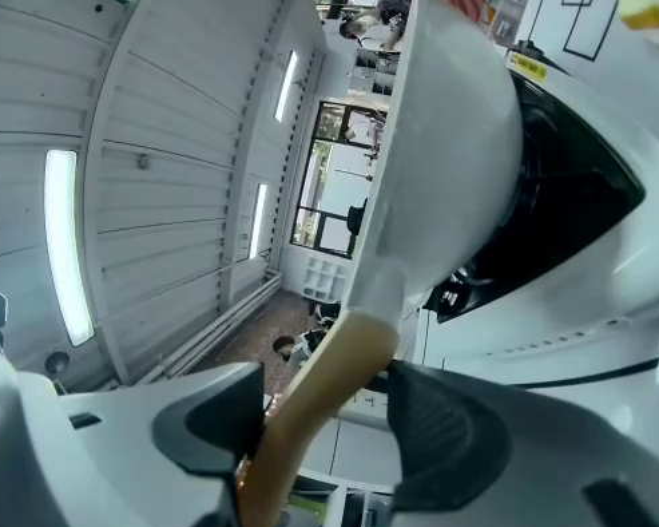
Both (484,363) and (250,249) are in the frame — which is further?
(250,249)

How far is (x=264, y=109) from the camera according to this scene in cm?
254.9

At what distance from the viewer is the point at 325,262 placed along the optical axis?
3994 millimetres

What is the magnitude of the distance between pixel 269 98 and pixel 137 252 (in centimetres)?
285.0

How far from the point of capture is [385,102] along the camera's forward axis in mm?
3093

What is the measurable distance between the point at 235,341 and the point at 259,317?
78.1 centimetres

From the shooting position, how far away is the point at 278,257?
412.9cm

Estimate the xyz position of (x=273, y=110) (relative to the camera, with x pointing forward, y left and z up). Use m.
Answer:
(2.773, 0.900, 2.516)

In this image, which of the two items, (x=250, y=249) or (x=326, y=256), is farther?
(x=326, y=256)

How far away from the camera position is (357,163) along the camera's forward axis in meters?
3.587

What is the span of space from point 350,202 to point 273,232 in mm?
1682

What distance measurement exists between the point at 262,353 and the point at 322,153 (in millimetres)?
3664

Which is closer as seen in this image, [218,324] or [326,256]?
[218,324]

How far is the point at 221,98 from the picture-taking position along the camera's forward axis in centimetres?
179.5

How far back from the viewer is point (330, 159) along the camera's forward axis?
3.628 meters

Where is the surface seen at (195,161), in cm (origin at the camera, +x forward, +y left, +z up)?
(183.9, 147.1, 114.1)

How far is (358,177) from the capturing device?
363.9 cm

